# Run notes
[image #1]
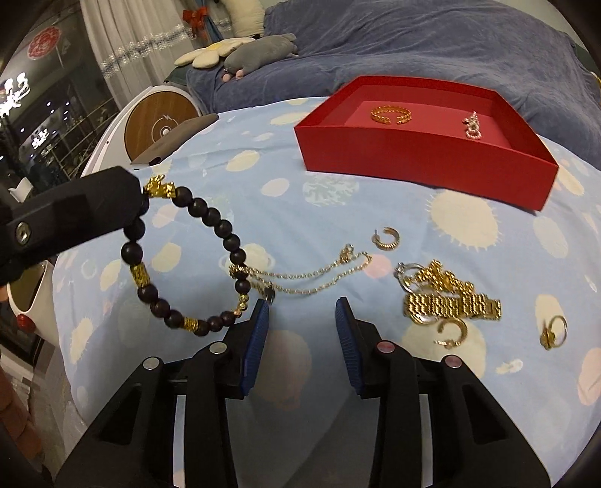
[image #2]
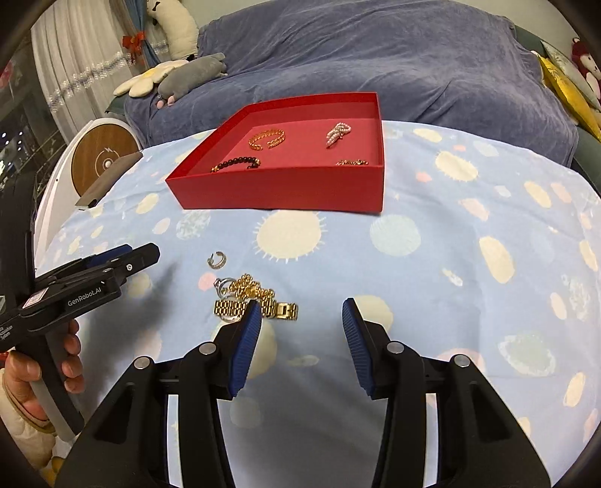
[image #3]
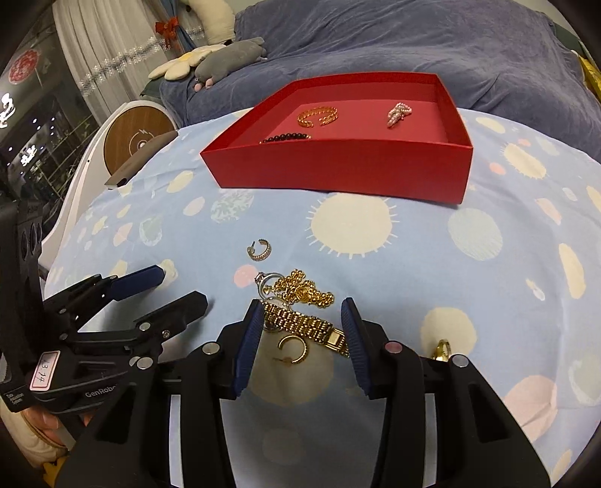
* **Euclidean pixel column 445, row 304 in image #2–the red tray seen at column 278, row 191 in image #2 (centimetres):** 17.3
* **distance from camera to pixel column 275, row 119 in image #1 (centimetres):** 36.0
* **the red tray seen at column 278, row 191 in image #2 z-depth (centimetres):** 21.3
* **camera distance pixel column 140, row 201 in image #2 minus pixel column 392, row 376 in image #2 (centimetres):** 25.3
